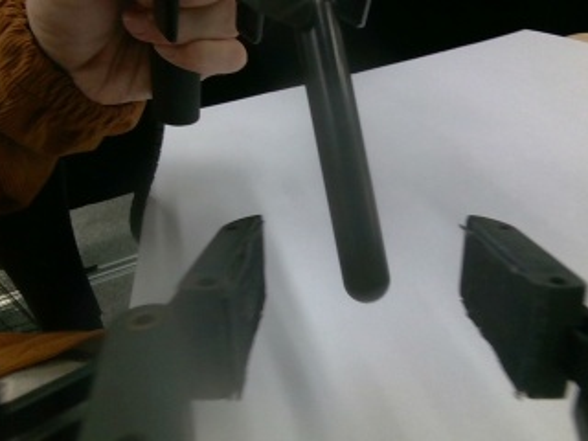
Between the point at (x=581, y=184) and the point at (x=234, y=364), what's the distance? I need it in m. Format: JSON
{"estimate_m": 0.267}

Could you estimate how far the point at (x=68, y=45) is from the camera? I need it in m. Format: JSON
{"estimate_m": 0.199}

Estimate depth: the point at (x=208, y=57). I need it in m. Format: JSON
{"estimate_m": 0.185}

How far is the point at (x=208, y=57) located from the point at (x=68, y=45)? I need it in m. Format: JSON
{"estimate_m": 0.070}

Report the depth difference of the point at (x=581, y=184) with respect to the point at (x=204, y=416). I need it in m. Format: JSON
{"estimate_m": 0.062}

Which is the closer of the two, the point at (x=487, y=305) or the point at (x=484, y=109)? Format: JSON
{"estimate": "point at (x=487, y=305)"}

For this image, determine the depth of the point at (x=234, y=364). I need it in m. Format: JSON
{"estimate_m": 0.073}

